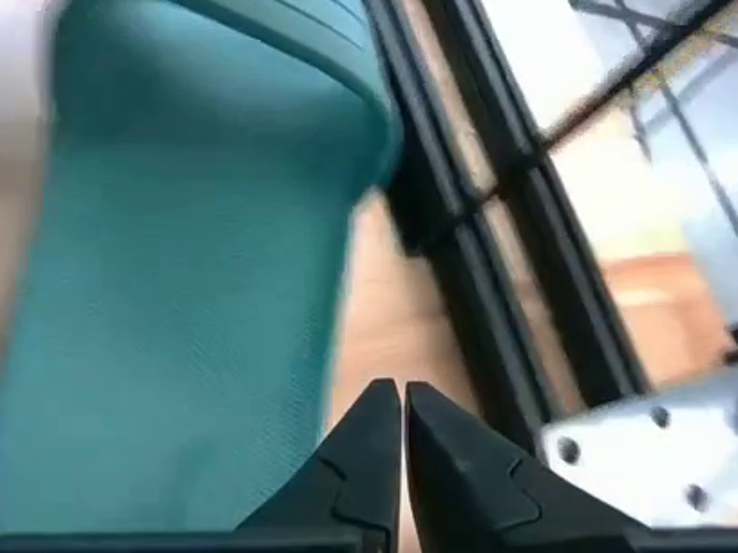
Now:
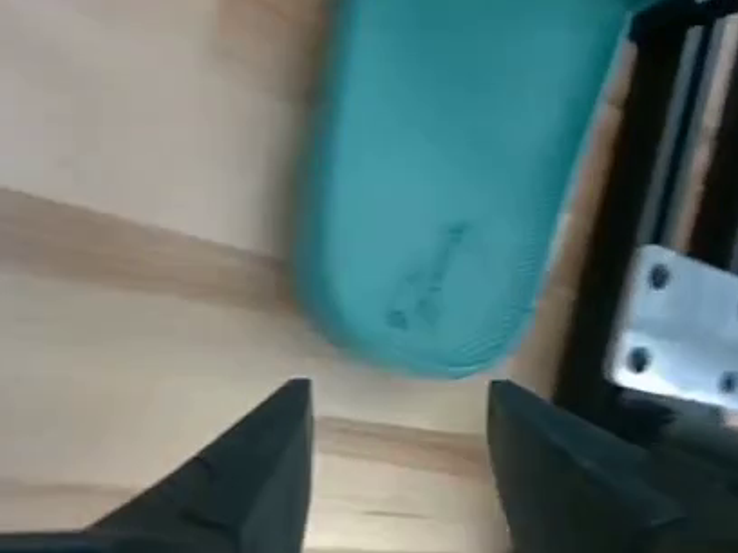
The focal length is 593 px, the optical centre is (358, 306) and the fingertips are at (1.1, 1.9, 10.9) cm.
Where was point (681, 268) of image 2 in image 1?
[584, 429]
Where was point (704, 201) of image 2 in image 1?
[561, 340]
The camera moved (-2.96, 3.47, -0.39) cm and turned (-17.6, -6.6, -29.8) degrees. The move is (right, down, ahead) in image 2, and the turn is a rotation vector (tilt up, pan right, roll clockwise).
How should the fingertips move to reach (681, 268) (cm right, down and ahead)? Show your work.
In image 1: (584, 429)
Lens distortion: small
With the camera's turn undone = (584, 429) rotated by (17.6, 6.6, 29.8) degrees = (605, 368)
Parallax in y = 368 − 268 = 100 px
Pixels from centre = 368 − 306 = 62 px
Depth = (focal length × move down − pixels from centre × move ahead) / parallax = (593 × 3.47 − 62 × (-0.39)) / 100 = (2057.71 − (-24.18)) / 100 = 2081.89 / 100 = 20.8 cm
Right of the camera = (x − centre x) × depth / focal length = (681 − 358) × 20.8 / 593 = 11.3 cm
Down from the camera = (y − centre y) × depth / focal length = (268 − 306) × 20.8 / 593 = -1.3 cm
Offset = (right, down, depth) − fingertips = (11.3, -1.3, 20.8) − (1.1, 1.9, 10.9) = (10.2, -3.2, 9.9) cm
Would the fingertips close on that exact spot? no
